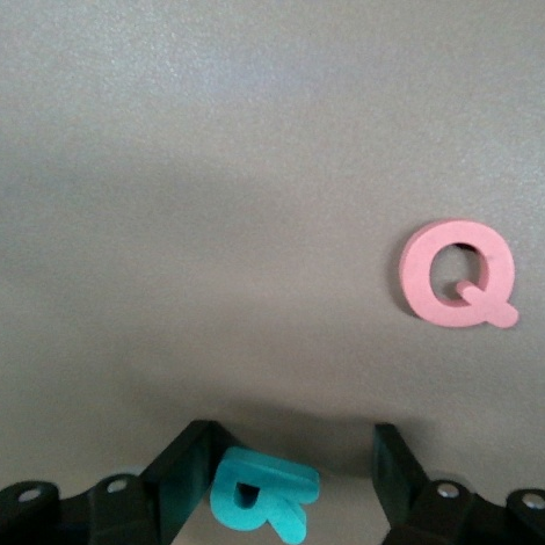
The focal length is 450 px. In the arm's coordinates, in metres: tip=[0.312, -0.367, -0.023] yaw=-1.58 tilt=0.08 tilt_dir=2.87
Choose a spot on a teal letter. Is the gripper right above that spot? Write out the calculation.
Teal letter: pixel (261, 495)
Spot straight below the gripper: (293, 453)
Gap right in the picture: about -0.009 m
Gap up in the picture: about -0.001 m
Picture right, in the arm's axes = (cos(yaw), sin(yaw)) = (cos(-1.58), sin(-1.58)) = (-0.009, -1.000)
Picture up, in the arm's axes = (-sin(yaw), cos(yaw)) = (1.000, -0.009)
Move = gap right * picture right + gap up * picture up = -0.009 * (-0.009, -1.000) + (-0.001) * (1.000, -0.009) = (-0.001, 0.009) m
New position = tip + move = (0.312, -0.367) + (-0.001, 0.009) = (0.311, -0.358) m
Length of the move = sqrt((-0.001)^2 + 0.009^2) = 0.009 m
Lined up (within 0.02 m)? 0.009 < 0.02, so yes
